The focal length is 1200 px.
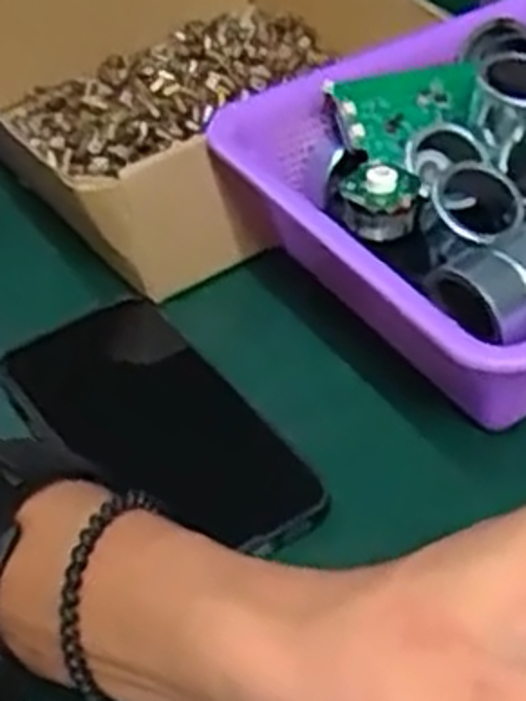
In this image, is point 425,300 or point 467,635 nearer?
point 467,635

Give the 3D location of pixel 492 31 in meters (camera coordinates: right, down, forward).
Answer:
(0.104, -0.144, 0.535)

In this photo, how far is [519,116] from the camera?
50.0cm

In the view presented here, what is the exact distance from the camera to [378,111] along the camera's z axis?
50.7 centimetres

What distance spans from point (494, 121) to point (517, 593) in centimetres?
26.9

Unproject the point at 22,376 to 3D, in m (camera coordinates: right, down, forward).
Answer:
(-0.097, 0.011, 0.492)

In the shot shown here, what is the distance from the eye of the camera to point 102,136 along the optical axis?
59.4 cm

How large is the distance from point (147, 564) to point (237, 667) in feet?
0.141

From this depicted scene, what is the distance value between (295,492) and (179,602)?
13.1cm

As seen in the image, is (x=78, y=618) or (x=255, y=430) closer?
(x=78, y=618)

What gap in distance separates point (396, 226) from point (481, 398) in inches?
3.54

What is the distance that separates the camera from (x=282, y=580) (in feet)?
1.029

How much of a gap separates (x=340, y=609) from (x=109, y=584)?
0.069 metres

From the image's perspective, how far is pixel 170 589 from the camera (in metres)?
0.321

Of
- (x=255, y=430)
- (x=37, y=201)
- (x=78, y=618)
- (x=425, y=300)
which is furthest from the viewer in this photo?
(x=37, y=201)

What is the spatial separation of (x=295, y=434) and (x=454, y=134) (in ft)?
0.473

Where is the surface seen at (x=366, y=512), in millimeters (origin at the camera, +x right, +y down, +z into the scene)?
(37, 58, 426)

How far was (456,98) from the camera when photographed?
0.520m

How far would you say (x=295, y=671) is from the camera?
0.295 m

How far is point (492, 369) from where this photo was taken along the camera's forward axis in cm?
40.0

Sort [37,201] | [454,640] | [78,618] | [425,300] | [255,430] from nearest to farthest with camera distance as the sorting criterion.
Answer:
[454,640] < [78,618] < [425,300] < [255,430] < [37,201]

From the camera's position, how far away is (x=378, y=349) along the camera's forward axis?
496mm

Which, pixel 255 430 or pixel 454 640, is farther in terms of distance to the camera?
pixel 255 430
